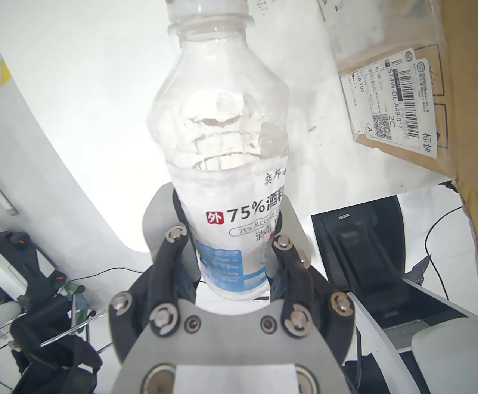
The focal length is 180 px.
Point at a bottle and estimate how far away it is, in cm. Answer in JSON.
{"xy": [218, 115], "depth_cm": 6.0}
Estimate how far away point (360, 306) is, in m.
0.544
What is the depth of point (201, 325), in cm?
5.6
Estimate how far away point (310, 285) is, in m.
0.070
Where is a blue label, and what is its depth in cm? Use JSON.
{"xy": [223, 266], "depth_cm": 10.3}
